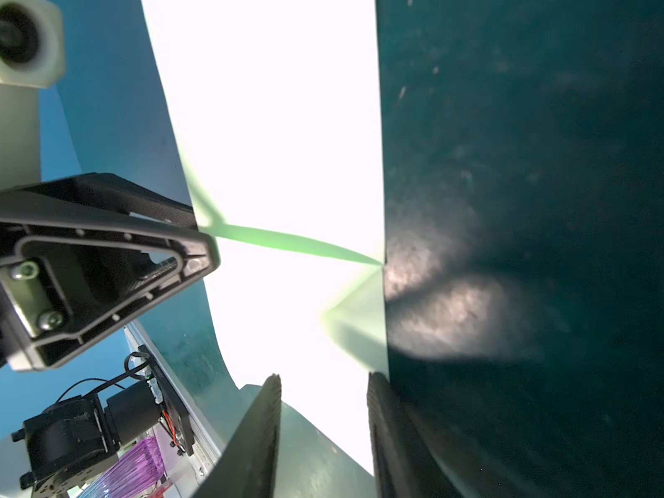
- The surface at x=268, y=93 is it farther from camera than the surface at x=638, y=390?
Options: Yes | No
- Yes
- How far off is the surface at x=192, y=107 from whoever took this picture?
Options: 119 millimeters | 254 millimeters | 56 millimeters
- 119 millimeters
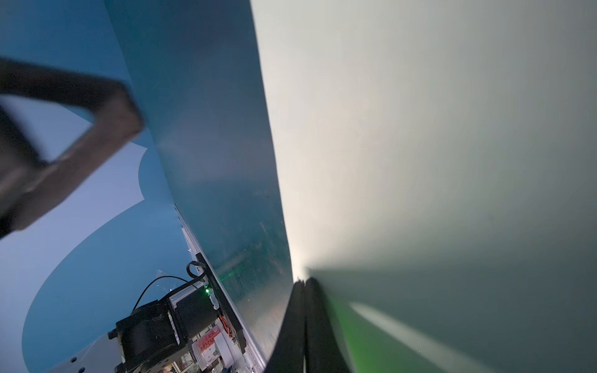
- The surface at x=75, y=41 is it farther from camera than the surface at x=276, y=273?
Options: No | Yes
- Yes
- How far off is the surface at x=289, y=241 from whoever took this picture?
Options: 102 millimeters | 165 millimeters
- 102 millimeters
